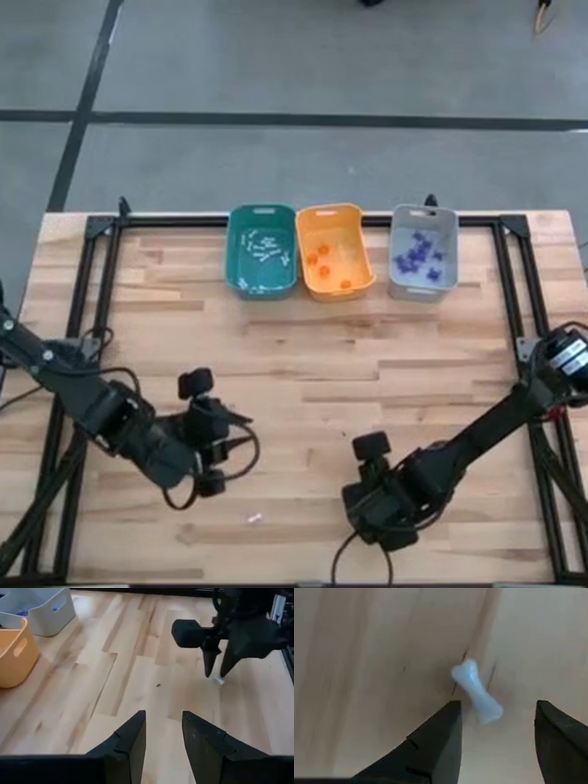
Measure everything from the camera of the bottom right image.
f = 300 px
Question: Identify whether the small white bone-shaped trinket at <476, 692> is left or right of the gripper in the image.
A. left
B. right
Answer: A

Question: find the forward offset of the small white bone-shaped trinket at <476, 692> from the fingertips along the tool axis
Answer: 0.6 cm

